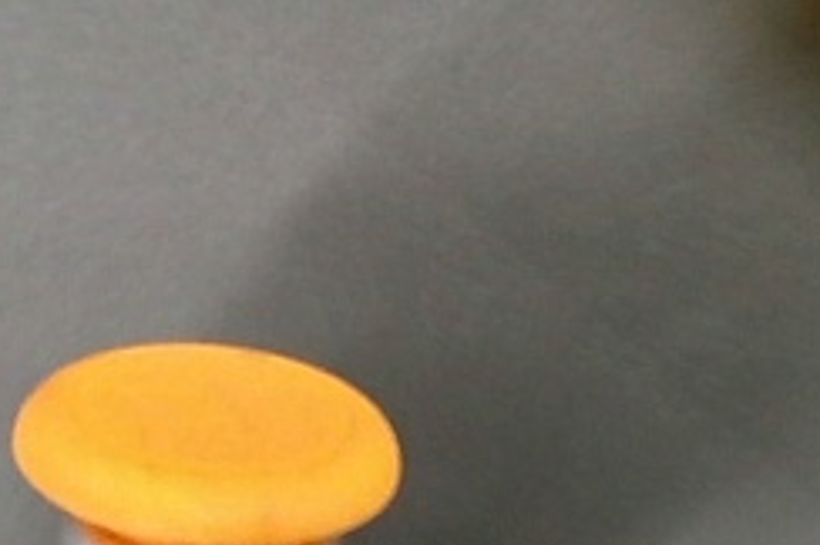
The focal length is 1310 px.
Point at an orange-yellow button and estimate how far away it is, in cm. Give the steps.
Pixel: (210, 459)
Endpoints: (18, 459), (398, 459)
Span in pixels = 398 − 18 = 380 px
Actual span ≈ 3.7 cm
Depth = focal length × actual span / span in pixels = 1310 × 3.7 / 380 = 12.8 cm
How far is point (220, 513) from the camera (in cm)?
11.7
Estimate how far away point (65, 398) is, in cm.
12.9
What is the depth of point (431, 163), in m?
0.18
